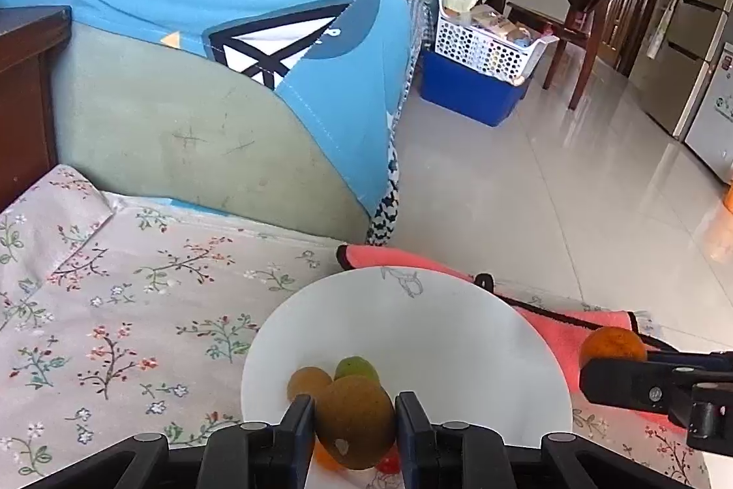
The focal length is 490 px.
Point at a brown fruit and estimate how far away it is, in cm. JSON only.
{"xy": [353, 409], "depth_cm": 13.9}
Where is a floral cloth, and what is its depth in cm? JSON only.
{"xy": [96, 318], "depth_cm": 30.7}
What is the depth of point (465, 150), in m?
1.503
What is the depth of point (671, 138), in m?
2.542
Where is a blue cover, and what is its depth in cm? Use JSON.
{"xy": [310, 21], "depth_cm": 32.4}
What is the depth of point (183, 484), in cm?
9.2
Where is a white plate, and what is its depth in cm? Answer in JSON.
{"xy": [432, 333], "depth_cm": 34.0}
